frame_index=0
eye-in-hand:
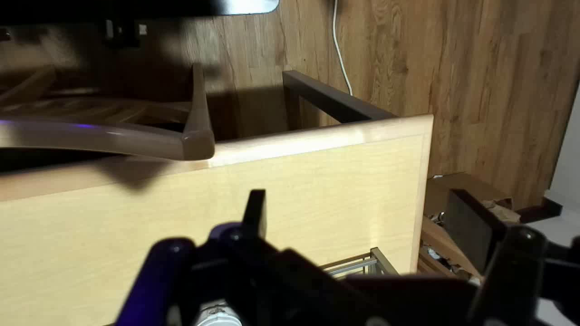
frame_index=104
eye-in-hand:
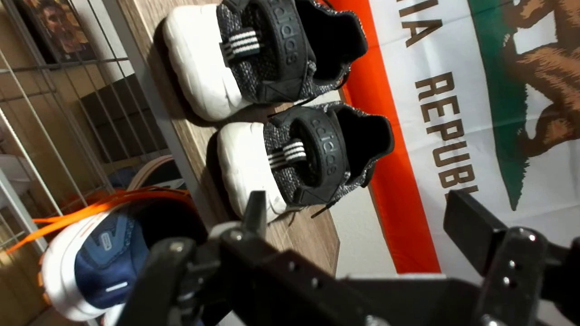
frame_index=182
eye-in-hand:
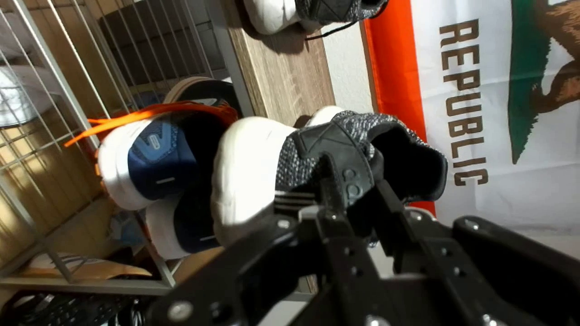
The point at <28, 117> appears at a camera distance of 66 cm.
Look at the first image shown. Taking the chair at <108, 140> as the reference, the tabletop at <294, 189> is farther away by 15 cm.
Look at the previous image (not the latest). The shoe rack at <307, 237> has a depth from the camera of 42 cm.
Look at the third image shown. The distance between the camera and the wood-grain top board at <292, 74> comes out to 36 cm.
